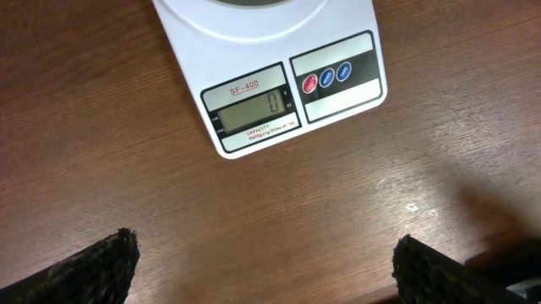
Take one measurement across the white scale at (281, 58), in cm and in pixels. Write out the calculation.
Real size ≈ 15.2 cm
Edges: (187, 82), (374, 13)
Size in the image = sqrt((374 - 187)^2 + (82 - 13)^2) = 199 px
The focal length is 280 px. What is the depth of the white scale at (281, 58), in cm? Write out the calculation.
Depth = focal length * real size / size in the image = 280 * 15.2 / 199 = 21.4 cm
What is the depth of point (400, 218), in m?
0.281
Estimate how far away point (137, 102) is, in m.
0.229
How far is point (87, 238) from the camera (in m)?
0.253
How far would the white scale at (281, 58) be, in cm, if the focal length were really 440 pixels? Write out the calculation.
Depth = focal length * real size / size in the image = 440 * 15.2 / 199 = 33.6 cm
